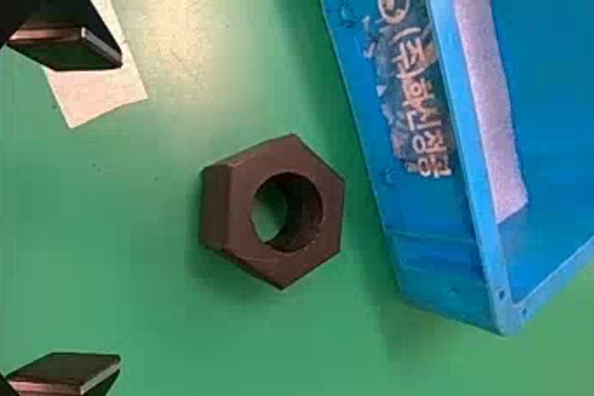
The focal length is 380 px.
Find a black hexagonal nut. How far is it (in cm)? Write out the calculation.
Pixel: (280, 164)
Edges: (272, 139), (272, 285)
Span in the image = 285 - 139 = 146 px
Physical span ≈ 9.0 cm
Distance = focal length · physical span / span in the image = 380 · 9.0 / 146 = 23.4 cm
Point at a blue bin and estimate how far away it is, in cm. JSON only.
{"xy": [487, 230], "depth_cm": 25.1}
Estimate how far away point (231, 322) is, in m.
0.272
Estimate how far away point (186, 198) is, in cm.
25.2
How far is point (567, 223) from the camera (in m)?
0.366
